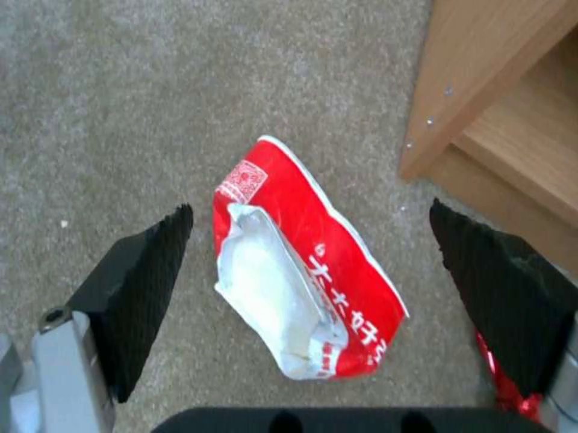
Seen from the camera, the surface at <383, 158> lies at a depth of 293 millimeters.
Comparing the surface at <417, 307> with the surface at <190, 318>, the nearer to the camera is the surface at <190, 318>.
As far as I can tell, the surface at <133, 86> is 254 millimeters from the camera.
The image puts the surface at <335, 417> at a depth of 49 millimeters.
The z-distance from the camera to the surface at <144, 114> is 251 millimeters.
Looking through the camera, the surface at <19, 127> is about 226 millimeters away.
